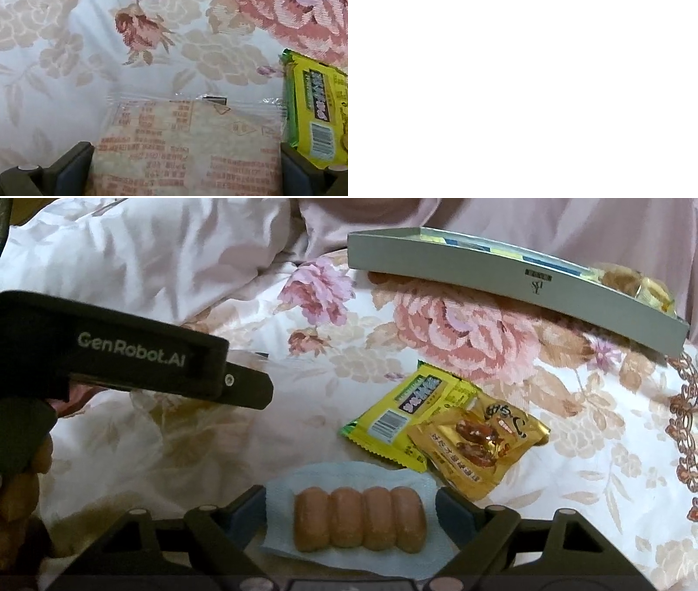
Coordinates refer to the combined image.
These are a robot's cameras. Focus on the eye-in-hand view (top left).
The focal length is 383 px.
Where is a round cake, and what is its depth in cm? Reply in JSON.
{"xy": [184, 166], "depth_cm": 11.6}
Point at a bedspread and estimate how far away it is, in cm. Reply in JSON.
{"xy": [77, 24], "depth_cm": 25.3}
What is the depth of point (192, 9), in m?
0.31
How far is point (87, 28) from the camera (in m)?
0.25
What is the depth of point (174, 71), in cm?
25.8
